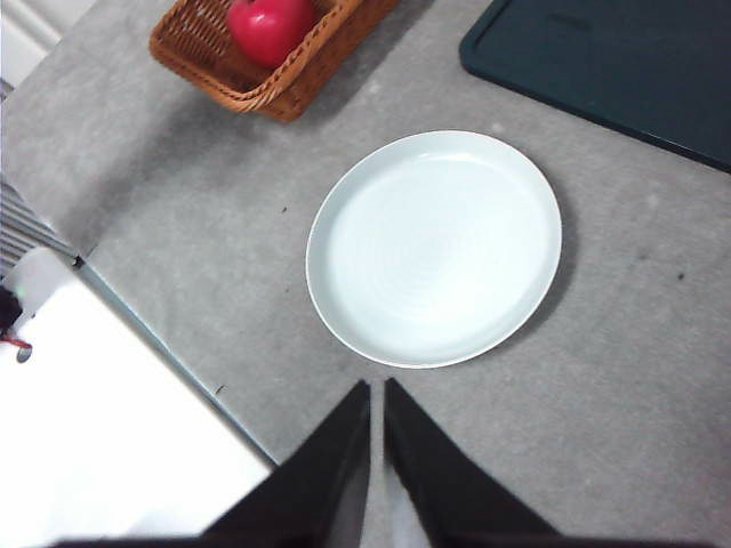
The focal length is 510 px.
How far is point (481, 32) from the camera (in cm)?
43.9
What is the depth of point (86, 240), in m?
0.519
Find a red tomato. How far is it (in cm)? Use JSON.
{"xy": [267, 27], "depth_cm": 45.6}
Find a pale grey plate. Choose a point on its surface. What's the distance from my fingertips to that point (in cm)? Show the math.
Where the fingertips would meet: at (378, 396), depth ≈ 12.3 cm
Pale grey plate: at (434, 246), depth ≈ 38.0 cm
Ahead = object depth - fingertip depth = 38.0 - 12.3 = 25.7 cm
Right of the fingertips ≈ 4.3 cm
Down from the fingertips ≈ -4.9 cm
Straight-line distance = sqrt(ahead^2 + right^2 + down^2) = sqrt(25.7^2 + 4.3^2 + (-4.9)^2) = 26.5 cm
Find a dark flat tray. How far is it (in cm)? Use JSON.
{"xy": [617, 69], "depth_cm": 38.3}
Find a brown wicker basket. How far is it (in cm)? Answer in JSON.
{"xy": [284, 85], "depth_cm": 42.0}
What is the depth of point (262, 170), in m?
0.474
